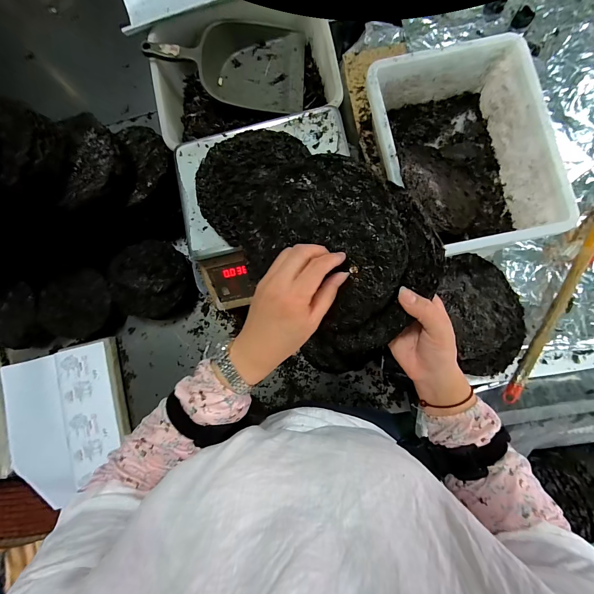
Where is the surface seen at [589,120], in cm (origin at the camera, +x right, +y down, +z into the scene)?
(59.7, -36.0, 58.8)

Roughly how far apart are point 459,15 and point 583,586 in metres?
0.972

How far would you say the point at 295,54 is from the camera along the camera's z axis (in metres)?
0.684

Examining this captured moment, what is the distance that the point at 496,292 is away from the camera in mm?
548

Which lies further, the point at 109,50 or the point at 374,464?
the point at 109,50

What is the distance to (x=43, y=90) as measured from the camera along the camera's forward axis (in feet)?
3.783

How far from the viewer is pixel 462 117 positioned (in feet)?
1.997

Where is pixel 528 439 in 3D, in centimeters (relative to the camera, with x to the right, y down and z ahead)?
(44.7, 27.4, 55.8)

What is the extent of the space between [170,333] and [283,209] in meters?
0.636

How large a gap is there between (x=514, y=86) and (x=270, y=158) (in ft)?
1.544

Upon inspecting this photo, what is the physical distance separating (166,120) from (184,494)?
2.333 ft

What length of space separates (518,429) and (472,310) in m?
0.259

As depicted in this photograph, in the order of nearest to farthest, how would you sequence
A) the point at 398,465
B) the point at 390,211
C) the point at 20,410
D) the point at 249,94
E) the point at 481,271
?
the point at 398,465, the point at 390,211, the point at 481,271, the point at 249,94, the point at 20,410

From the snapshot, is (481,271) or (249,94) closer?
(481,271)

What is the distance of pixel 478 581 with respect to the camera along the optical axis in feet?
0.565

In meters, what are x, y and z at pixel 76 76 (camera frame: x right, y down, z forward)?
(-0.881, -0.881, 1.154)

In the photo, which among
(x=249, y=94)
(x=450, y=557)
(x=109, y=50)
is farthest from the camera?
(x=109, y=50)

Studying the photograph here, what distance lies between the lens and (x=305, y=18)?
0.683 m

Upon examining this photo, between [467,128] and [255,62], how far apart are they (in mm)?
517

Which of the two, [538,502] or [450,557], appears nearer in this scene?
[450,557]

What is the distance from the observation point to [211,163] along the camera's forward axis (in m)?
0.514

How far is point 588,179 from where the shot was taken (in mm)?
579

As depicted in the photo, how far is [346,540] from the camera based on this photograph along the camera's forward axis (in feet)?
0.636
